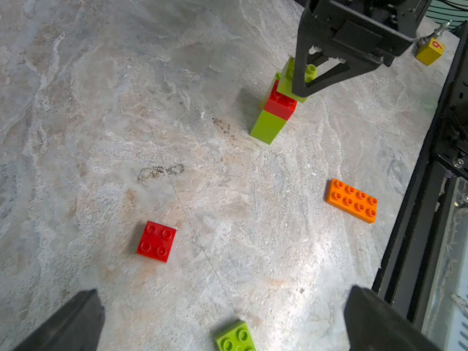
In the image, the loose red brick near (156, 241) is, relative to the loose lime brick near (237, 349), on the left.
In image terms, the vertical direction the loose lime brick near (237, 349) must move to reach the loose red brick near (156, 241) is up.
